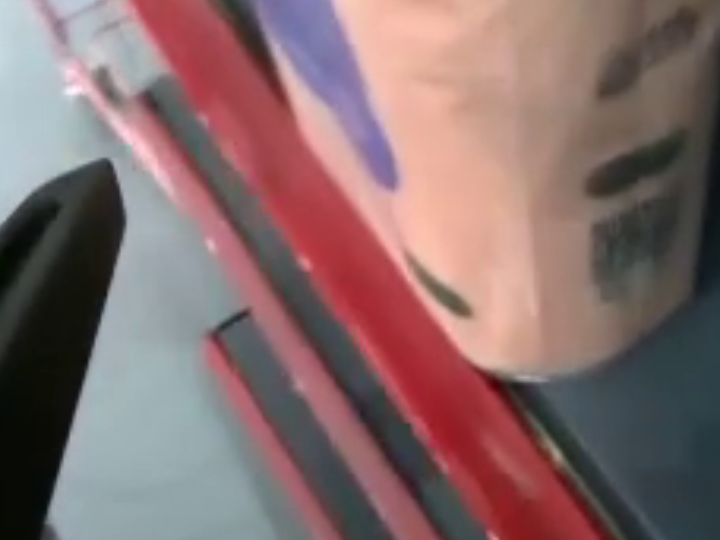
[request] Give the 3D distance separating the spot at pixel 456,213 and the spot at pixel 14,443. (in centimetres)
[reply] 14.5cm
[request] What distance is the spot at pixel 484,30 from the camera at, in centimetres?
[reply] 17.6cm
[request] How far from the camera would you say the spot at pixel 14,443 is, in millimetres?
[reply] 95mm
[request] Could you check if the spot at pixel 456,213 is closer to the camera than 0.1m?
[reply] no
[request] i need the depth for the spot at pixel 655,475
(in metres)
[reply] 0.268m
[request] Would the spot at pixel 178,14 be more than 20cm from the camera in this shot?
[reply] yes
